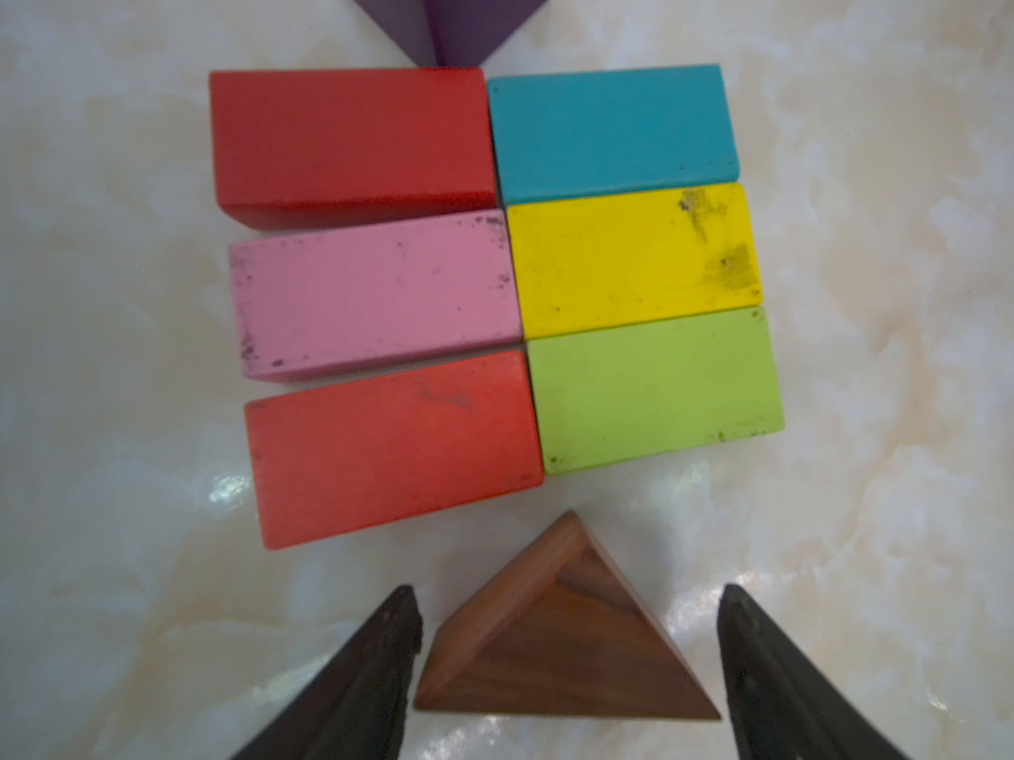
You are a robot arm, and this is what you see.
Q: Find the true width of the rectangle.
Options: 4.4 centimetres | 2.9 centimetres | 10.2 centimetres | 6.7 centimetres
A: 2.9 centimetres
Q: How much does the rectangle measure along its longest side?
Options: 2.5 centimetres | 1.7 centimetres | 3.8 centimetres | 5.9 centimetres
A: 5.9 centimetres
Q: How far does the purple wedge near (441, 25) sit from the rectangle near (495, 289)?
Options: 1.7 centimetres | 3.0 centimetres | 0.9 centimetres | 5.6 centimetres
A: 5.6 centimetres
